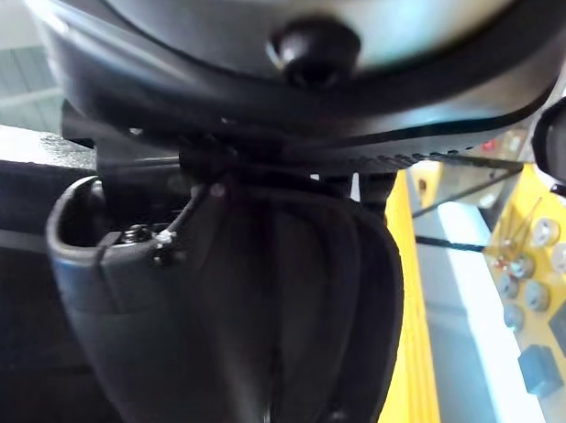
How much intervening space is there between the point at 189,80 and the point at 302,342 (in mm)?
82

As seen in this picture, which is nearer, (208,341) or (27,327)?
(208,341)

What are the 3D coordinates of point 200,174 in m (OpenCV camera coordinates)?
(-0.020, -0.009, 0.069)

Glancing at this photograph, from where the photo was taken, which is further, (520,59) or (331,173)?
(331,173)

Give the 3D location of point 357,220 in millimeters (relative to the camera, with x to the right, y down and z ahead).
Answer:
(23, 3, 85)

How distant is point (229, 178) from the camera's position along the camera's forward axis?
0.231ft

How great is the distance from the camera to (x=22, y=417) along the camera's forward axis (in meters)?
0.094

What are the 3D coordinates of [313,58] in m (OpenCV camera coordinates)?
(0.005, -0.026, 0.048)

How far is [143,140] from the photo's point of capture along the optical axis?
6.7 cm

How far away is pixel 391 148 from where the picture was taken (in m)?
0.068

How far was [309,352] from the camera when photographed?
93 millimetres

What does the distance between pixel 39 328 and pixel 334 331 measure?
96 millimetres

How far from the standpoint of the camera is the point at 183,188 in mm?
68

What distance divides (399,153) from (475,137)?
0.017 metres

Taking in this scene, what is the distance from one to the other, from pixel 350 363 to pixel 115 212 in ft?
0.291

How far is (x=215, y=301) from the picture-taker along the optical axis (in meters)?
0.060

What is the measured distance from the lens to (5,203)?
89mm

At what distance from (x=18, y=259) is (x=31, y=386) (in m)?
0.049

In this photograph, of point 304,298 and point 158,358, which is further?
point 304,298

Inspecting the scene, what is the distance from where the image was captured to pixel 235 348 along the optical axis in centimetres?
6.8

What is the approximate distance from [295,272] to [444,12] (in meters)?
0.069
